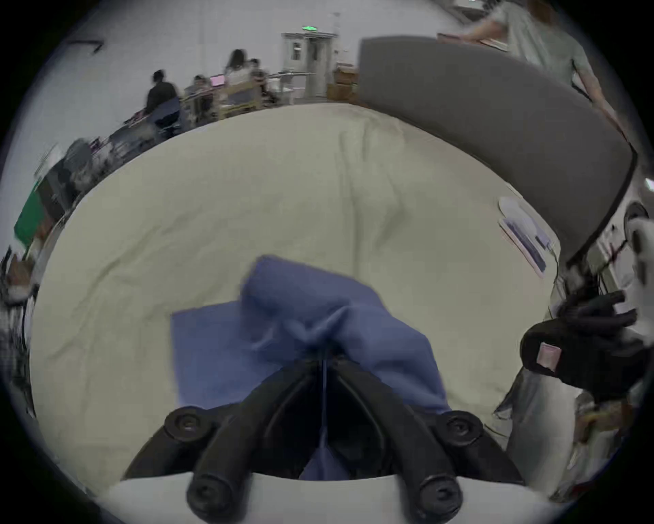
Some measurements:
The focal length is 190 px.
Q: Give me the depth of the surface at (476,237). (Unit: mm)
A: approx. 271 millimeters
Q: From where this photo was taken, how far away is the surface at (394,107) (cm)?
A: approx. 78.5 centimeters
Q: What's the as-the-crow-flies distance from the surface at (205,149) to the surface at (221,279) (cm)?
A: approx. 57.4 centimeters
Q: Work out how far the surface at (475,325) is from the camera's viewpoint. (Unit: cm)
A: approx. 18.2 centimeters
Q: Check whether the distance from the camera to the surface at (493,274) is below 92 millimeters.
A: no
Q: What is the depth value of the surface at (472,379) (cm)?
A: approx. 14.5 centimeters
